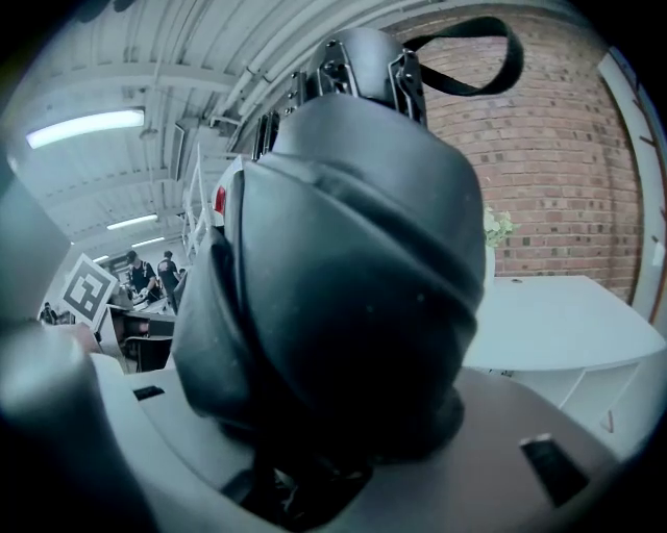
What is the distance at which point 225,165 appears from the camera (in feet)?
3.360
